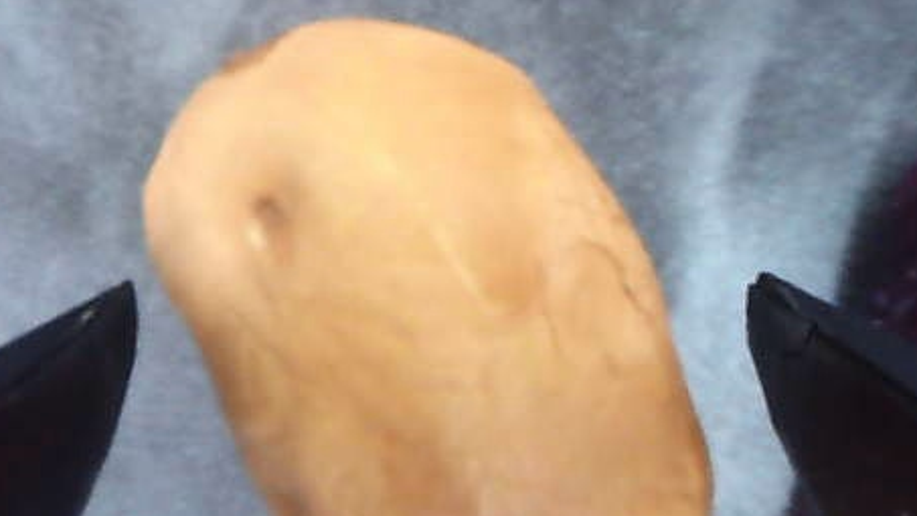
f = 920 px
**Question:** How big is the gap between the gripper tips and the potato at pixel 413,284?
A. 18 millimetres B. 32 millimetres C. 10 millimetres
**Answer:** B

